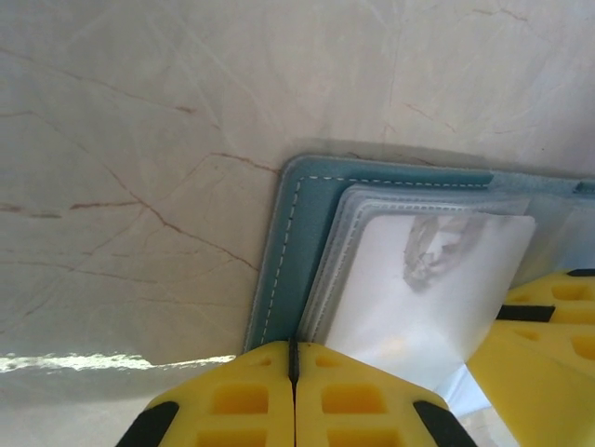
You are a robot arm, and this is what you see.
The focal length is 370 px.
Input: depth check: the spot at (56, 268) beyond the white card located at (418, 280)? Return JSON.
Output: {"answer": false}
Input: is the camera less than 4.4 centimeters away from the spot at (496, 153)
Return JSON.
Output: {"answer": false}
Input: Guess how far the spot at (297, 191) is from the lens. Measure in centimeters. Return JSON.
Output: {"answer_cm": 7.3}
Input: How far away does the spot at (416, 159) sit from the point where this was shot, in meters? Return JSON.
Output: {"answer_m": 0.085}
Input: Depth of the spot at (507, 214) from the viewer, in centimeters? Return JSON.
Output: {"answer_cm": 9.5}
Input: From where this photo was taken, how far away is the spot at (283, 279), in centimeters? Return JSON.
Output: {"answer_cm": 8.2}
